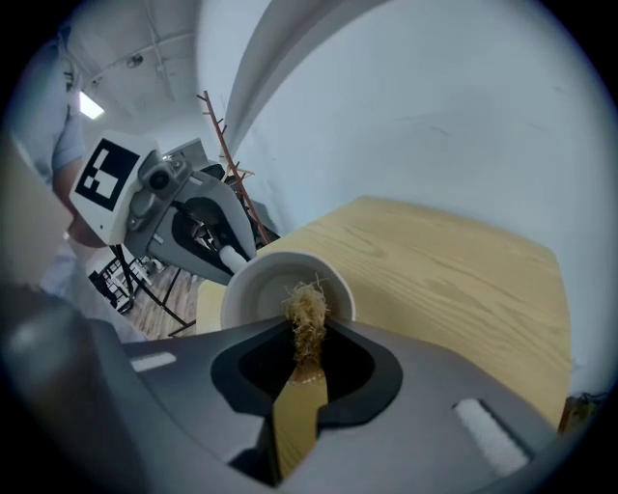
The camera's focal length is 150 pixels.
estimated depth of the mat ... No mat in this image
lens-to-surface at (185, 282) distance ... 177.4 centimetres
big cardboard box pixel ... Not in this picture
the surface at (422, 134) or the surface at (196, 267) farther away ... The surface at (422, 134)
